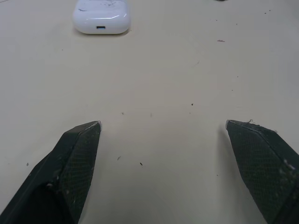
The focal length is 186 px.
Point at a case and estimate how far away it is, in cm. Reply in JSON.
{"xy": [101, 17], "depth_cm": 15.7}
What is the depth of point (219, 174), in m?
0.097
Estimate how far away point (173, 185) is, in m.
0.093
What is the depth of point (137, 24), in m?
0.182
